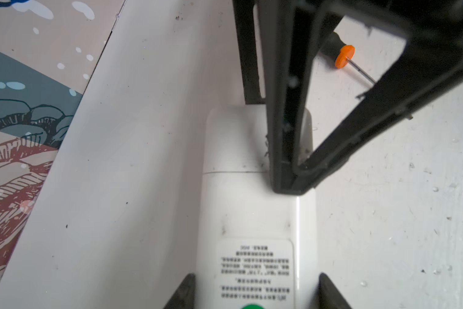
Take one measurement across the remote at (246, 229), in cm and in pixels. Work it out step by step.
True size: about 5.2 cm
Edges: (199, 229), (315, 229)
Size in pixels = 315 - 199 = 116 px
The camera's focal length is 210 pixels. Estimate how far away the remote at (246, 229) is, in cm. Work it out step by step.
Distance from the camera = focal length * true size / size in pixels = 210 * 5.2 / 116 = 9.4 cm
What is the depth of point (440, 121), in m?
0.164
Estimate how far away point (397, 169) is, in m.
0.164
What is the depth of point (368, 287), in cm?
14.9
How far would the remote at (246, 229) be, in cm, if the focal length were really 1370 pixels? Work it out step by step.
Distance from the camera = focal length * true size / size in pixels = 1370 * 5.2 / 116 = 61.4 cm
